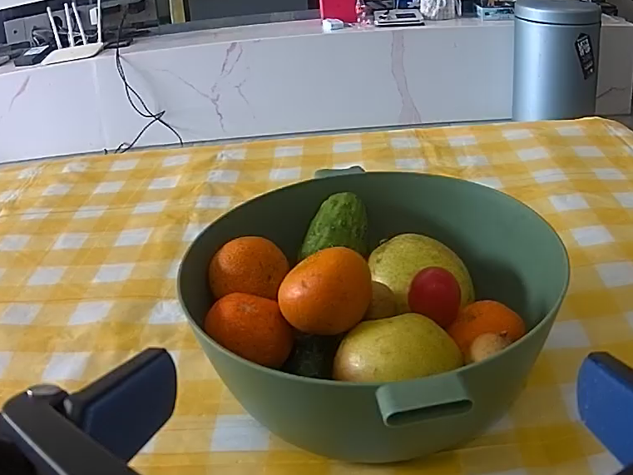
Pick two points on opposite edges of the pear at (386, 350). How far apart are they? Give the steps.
Real size ≈ 5.5 cm
Edge pixels: (333, 360), (452, 338)
Size in the image = √((452 − 333)² + (360 − 338)²) = 121 px
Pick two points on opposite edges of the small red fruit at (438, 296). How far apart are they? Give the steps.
Real size ≈ 2.8 cm
Edge pixels: (410, 282), (460, 307)
Size in the image = √((460 − 410)² + (307 − 282)²) = 56 px
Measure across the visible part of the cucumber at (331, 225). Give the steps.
Real size ≈ 3.6 cm
Edge pixels: (309, 227), (367, 222)
Size in the image = √((367 − 309)² + (227 − 222)²) = 58 px
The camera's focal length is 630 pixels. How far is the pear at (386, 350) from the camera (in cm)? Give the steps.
Depth = focal length × real size / size in the image = 630 × 5.5 / 121 = 28.6 cm
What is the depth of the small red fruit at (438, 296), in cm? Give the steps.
Depth = focal length × real size / size in the image = 630 × 2.8 / 56 = 31.5 cm
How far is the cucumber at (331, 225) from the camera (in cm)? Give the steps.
Depth = focal length × real size / size in the image = 630 × 3.6 / 58 = 39.1 cm
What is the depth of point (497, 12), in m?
1.890
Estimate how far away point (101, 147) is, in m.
1.854
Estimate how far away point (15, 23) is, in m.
1.900
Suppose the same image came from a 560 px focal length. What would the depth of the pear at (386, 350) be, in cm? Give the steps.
Depth = focal length × real size / size in the image = 560 × 5.5 / 121 = 25.5 cm
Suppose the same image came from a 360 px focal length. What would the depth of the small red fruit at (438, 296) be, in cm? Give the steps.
Depth = focal length × real size / size in the image = 360 × 2.8 / 56 = 18.0 cm
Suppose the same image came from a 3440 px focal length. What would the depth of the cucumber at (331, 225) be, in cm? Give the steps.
Depth = focal length × real size / size in the image = 3440 × 3.6 / 58 = 213.5 cm
